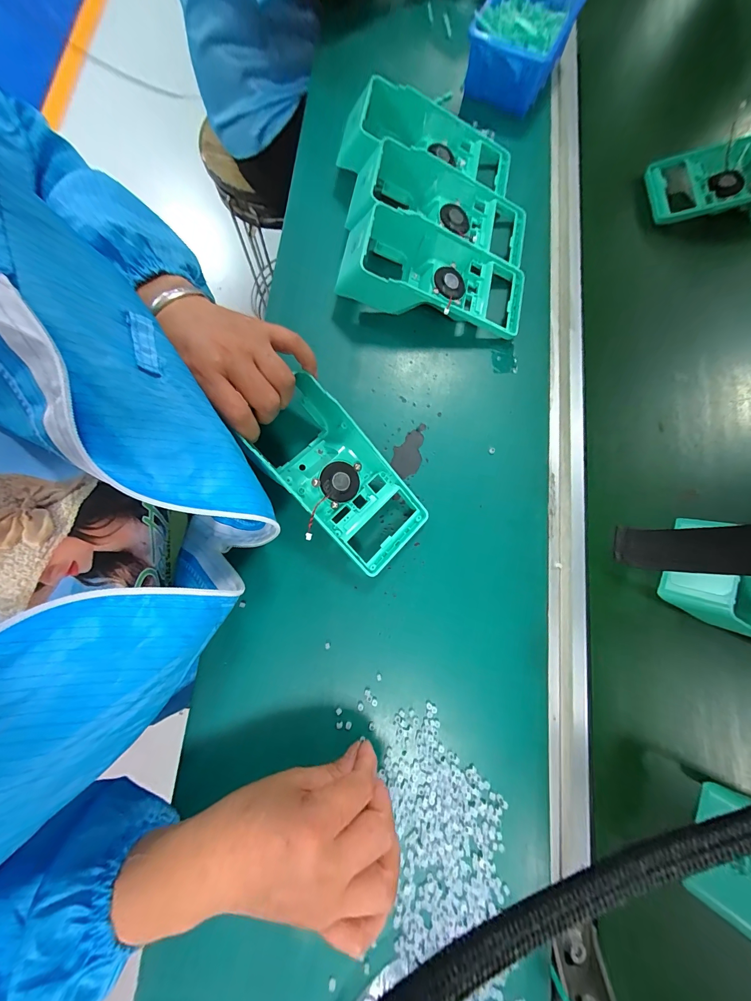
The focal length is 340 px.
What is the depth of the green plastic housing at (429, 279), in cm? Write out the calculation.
Opposite edges: (344, 249), (522, 295)
Real size ≈ 18.4 cm
Apparent size = √((522 − 344)² + (295 − 249)²) = 184 px
Depth = focal length × real size / apparent size = 340 × 18.4 / 184 = 34.0 cm
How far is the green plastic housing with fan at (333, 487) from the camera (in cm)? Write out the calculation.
Opposite edges: (278, 415), (404, 546)
Real size ≈ 15.5 cm
Apparent size = √((404 − 278)² + (546 − 415)²) = 182 px
Depth = focal length × real size / apparent size = 340 × 15.5 / 182 = 29.0 cm
